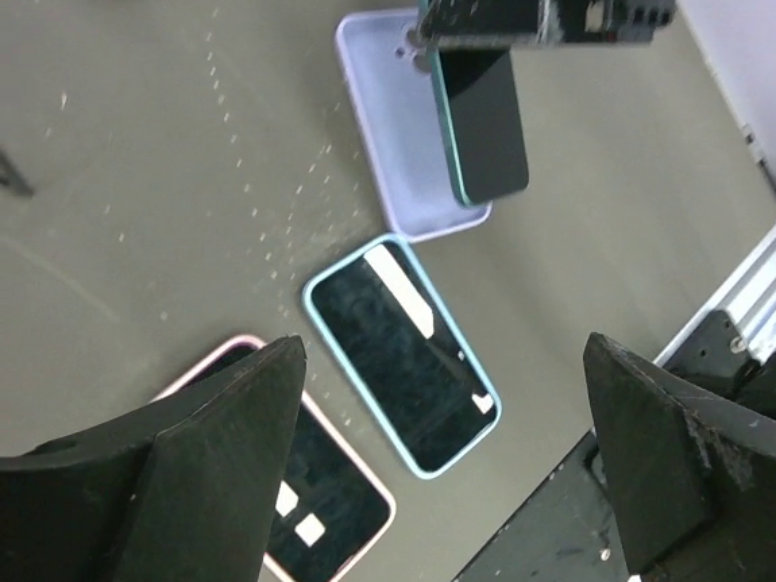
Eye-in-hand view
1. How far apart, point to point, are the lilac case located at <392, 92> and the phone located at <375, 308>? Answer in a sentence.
From the lilac case located at <392, 92> to the phone located at <375, 308> it is 0.147 metres.
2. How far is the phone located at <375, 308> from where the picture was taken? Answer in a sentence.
Judging by eye, the phone located at <375, 308> is 0.336 metres from the camera.
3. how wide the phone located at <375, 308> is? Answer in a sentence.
The physical width of the phone located at <375, 308> comes out to 0.078 metres.
